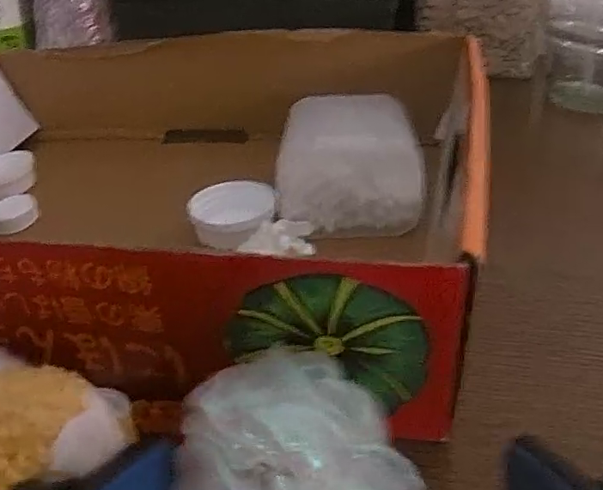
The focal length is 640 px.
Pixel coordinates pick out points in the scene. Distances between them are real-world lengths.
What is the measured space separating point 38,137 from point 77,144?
4.0 centimetres

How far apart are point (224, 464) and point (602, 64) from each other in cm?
41.3

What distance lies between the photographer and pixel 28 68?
16.30 inches

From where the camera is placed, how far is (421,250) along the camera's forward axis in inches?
11.23

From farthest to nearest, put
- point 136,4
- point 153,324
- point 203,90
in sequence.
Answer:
point 136,4
point 203,90
point 153,324

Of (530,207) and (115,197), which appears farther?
(115,197)

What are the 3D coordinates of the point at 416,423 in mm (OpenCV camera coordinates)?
(36, 56, 192)

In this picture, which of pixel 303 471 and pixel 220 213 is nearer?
pixel 303 471

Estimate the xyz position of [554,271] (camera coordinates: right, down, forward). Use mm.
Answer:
(114, 11, 273)

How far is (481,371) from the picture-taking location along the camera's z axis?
225 millimetres

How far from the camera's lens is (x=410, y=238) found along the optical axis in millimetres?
294

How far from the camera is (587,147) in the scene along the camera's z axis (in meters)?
0.381

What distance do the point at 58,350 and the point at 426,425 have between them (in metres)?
0.127

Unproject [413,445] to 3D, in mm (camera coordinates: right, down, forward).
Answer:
(36, 65, 198)

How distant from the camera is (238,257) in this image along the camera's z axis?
0.551 ft

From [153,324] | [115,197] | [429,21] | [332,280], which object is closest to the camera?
[332,280]

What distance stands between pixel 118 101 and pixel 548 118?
29.7 cm

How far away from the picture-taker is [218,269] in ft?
0.564

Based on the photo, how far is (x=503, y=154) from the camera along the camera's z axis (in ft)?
1.225

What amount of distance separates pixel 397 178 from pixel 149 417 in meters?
0.149

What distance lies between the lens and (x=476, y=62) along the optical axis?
0.294 meters

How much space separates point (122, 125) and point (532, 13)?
12.57 inches

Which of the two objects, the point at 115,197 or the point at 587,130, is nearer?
the point at 115,197
